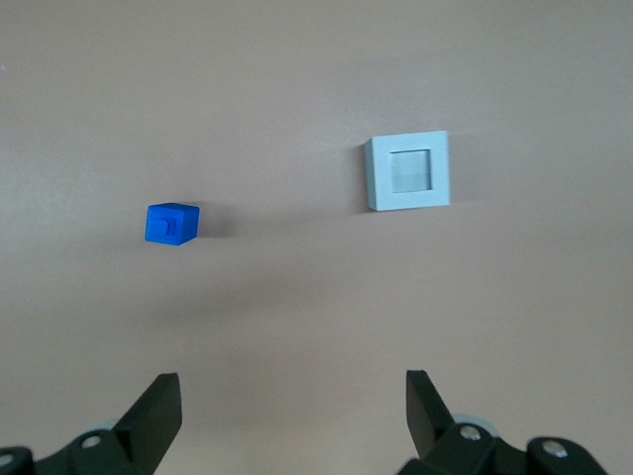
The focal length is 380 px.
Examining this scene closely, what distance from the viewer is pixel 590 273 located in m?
0.562

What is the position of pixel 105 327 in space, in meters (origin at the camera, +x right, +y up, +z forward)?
(-0.323, -0.133, 0.567)

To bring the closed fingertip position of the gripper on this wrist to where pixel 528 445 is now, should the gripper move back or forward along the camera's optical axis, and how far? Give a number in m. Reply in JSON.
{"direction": "back", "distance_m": 0.059}

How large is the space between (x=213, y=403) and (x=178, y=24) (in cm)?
54.9

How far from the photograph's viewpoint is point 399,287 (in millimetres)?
562

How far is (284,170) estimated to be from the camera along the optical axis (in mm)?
536

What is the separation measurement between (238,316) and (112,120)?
32.9 cm

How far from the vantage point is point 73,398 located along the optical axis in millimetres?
582

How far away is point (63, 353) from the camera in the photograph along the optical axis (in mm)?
572

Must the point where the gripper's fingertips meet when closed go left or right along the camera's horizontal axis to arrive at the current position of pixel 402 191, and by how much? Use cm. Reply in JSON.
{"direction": "right", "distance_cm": 10.9}

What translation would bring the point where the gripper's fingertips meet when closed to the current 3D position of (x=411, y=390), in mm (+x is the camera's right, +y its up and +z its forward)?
(40, 2, -27)

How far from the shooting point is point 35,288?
557mm

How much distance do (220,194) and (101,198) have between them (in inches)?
6.70

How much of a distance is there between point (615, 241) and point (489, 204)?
200 millimetres

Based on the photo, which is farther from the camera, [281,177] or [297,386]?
[297,386]

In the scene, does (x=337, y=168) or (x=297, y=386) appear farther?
(x=297, y=386)

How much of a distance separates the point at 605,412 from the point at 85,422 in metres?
0.815

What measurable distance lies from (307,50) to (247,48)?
0.263 ft

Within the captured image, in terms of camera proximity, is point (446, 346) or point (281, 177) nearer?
point (281, 177)

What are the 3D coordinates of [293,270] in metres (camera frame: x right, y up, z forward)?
(-0.040, -0.047, 0.557)

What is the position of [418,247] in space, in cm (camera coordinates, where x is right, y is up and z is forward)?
(14.2, -1.4, 55.4)

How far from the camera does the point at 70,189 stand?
537mm

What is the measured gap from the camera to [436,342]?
1.887 feet

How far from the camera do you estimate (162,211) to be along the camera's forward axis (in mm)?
477

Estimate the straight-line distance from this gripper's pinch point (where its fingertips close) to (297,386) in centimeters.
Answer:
46.3
